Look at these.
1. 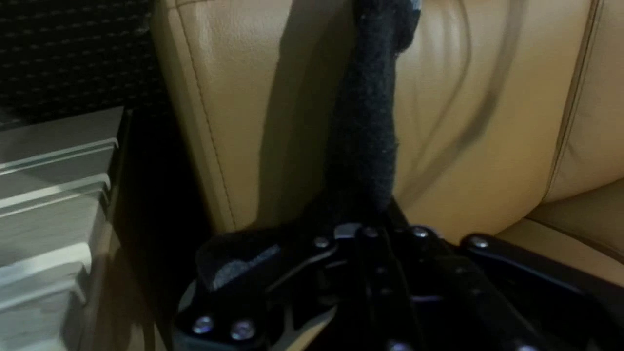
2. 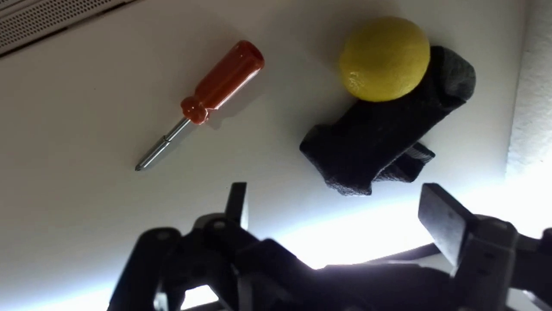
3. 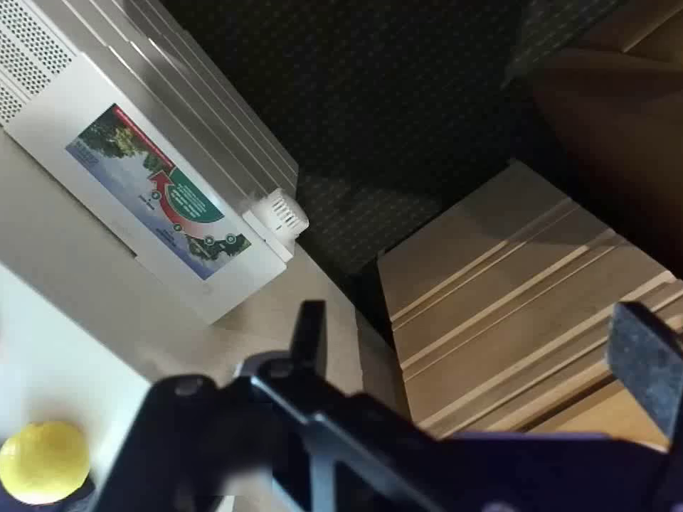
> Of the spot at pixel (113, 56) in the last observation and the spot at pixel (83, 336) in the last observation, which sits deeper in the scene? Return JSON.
{"estimate": "spot at pixel (113, 56) in the last observation"}
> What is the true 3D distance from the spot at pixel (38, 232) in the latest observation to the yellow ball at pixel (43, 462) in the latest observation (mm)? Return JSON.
{"estimate_mm": 200}
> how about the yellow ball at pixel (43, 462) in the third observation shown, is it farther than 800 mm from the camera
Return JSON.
{"estimate": false}
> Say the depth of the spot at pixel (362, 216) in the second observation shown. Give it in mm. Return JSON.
{"estimate_mm": 436}
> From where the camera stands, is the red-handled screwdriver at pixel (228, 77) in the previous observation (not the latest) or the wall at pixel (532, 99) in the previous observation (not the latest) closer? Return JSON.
{"estimate": "red-handled screwdriver"}
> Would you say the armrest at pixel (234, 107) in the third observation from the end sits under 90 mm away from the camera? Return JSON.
{"estimate": false}
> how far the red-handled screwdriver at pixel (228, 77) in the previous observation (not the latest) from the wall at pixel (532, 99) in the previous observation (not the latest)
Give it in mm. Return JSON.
{"estimate_mm": 302}
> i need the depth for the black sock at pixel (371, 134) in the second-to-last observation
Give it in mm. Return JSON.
{"estimate_mm": 307}
